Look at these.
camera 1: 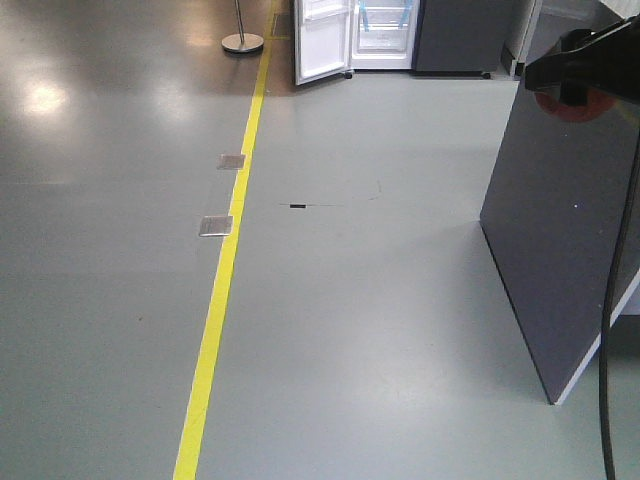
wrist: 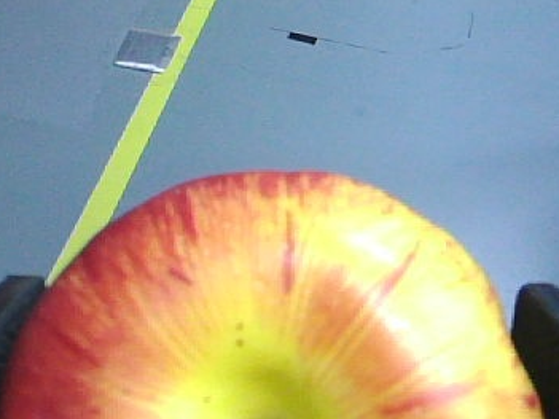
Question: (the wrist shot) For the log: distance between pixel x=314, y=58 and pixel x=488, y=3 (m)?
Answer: 0.43

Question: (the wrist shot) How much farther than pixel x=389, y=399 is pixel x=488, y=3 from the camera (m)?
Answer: 1.64

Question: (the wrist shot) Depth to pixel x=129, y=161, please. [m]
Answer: 1.53

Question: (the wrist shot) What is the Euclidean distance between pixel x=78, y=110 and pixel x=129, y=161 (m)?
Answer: 0.18

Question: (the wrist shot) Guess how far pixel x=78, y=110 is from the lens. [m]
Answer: 1.60

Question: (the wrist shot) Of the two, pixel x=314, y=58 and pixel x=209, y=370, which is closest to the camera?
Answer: pixel x=209, y=370

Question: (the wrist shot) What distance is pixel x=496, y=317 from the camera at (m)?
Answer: 0.11

